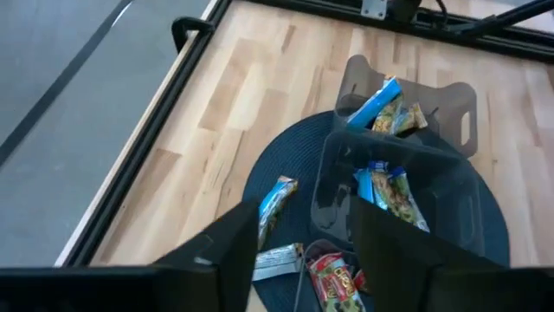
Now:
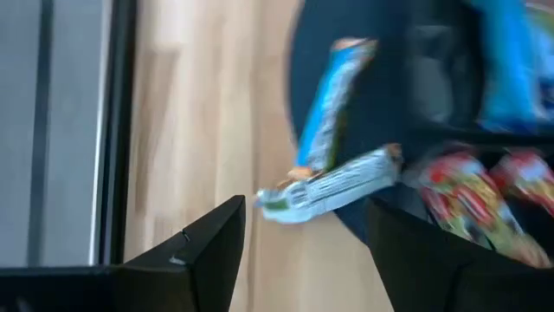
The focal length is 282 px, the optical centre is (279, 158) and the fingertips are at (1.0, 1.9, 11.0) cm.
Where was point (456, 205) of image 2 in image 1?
[329, 287]
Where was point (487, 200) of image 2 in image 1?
[346, 286]
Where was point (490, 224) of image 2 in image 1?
[346, 302]
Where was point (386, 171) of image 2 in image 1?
[292, 260]
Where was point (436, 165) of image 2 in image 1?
[321, 260]
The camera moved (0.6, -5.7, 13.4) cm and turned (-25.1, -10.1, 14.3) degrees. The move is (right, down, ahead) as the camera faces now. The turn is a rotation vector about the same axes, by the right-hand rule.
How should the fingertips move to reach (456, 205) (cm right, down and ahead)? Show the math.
Match in image 1: (329, 287)
Lens distortion: small
With the camera's turn undone = (329, 287) rotated by (25.1, 10.1, -14.3) degrees = (391, 138)
Disparity in y = 138 - 205 = -67 px
Pixels from centre = 138 - 158 = -20 px
Depth = (focal length * move down - pixels from centre * move ahead) / disparity = (282 * (-5.7) - (-20) * 13.4) / (-67) = (-1607.4 - (-268)) / (-67) = -1339.4 / (-67) = 20.0 cm
Right of the camera ≈ 12.7 cm
Down from the camera ≈ 3.4 cm
From the fingertips = (right, down, depth) - fingertips = (12.7, 3.4, 20.0) - (1.0, 1.9, 11.0) = (11.7, 1.5, 9.0) cm
Would closing now pinch that exact spot? no
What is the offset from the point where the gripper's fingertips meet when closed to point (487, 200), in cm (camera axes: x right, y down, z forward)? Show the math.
Match in image 1: (346, 286)
Lens distortion: small
With the camera's turn undone = (346, 286) rotated by (25.1, 10.1, -14.3) degrees = (408, 133)
Disparity in x = 408 - 487 = -79 px
Pixels from centre = 408 - 279 = 129 px
Depth = (focal length * move right - pixels from centre * move ahead) / disparity = (282 * 0.6 - 129 * 13.4) / (-79) = (169.2 - 1728.6) / (-79) = -1559.4 / (-79) = 19.7 cm
Right of the camera ≈ 14.8 cm
Down from the camera ≈ 3.0 cm
From the fingertips = (right, down, depth) - fingertips = (14.8, 3.0, 19.7) - (1.0, 1.9, 11.0) = (13.8, 1.1, 8.7) cm
Would closing now pinch that exact spot? no
